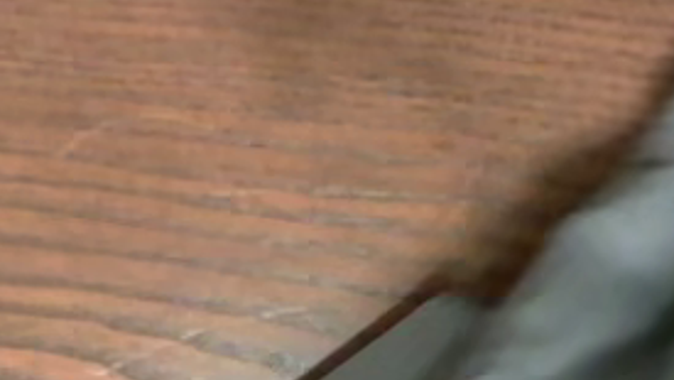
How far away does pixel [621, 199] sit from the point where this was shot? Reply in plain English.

24.5 cm from the camera.

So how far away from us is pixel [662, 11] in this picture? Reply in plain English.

24.8 cm.

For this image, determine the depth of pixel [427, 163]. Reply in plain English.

Roughly 25.3 cm.

